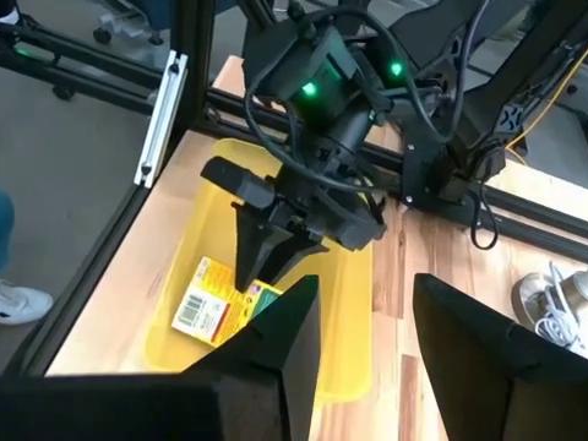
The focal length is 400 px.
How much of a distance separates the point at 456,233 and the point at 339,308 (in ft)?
0.74

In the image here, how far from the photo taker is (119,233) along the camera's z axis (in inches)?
16.84

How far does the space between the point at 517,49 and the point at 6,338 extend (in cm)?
130.0

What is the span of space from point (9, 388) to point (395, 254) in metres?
0.48

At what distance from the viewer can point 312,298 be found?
3.49 inches

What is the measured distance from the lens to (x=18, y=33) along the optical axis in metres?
0.53

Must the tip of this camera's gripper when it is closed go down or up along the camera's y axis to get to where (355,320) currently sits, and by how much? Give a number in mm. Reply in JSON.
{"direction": "down", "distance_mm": 85}

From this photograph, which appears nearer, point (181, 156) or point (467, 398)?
point (467, 398)

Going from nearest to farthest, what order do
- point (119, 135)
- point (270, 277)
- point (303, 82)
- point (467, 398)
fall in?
1. point (467, 398)
2. point (303, 82)
3. point (270, 277)
4. point (119, 135)

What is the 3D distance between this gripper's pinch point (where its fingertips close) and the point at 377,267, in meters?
0.38

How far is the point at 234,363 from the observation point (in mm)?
62

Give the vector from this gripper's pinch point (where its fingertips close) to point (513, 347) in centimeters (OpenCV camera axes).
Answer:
(1.4, 0.2, -4.5)

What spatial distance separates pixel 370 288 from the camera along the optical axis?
425 millimetres

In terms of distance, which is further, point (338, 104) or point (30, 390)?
point (338, 104)

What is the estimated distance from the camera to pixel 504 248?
55.2cm

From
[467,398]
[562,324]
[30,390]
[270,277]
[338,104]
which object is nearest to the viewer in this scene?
[30,390]

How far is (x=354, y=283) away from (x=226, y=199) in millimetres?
181

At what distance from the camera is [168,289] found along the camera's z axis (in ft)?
1.29

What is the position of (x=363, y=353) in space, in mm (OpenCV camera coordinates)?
(67, 128, 377)

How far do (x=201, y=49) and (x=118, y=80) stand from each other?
0.17 metres

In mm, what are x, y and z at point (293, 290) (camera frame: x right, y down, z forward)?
(0, 17, 95)

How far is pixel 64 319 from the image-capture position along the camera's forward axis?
1.207 feet

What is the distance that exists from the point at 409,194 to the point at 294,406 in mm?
517

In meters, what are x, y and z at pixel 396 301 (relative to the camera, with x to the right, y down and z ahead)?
(0.119, 0.095, 0.453)

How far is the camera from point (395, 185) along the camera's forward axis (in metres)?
0.57

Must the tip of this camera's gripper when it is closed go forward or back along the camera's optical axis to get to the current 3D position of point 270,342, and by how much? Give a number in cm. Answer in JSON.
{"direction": "back", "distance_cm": 3.9}

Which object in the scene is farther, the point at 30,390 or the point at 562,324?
the point at 562,324
